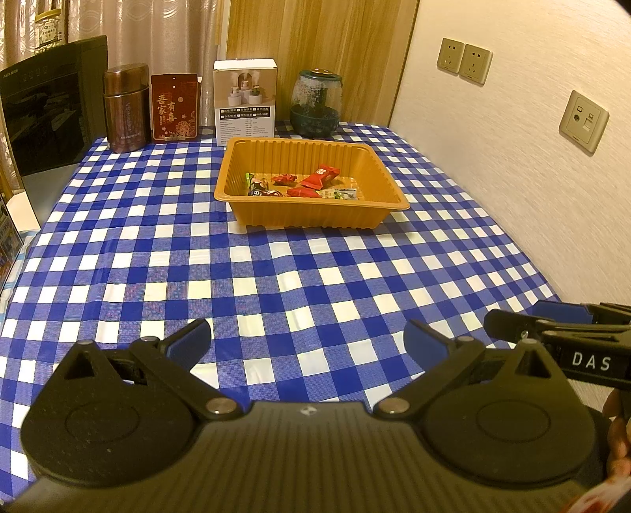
What's the camera's distance to the point at <279, 170> (millimeters)? about 550 millimetres
the depth at the point at <140, 145> (millimeters)? about 575 millimetres
What distance is the point at <244, 390> from the camera at (millimeters)? about 253 millimetres
What is the distance between the camera and the point at <265, 210> (millimeters)? about 404 millimetres
Along the viewing direction, how far away is the point at <146, 87> (millimeters)? about 514 millimetres
I'd like to know the distance between the point at <185, 217> and the point at <279, 170>. Report lengths in millimeters. about 208 millimetres
If I'm looking through this camera, how far away is the point at <185, 217> (millimeters)? about 429 millimetres
Find the distance between the point at <285, 110> and the camera. Report lengths in millimeters. about 743 millimetres
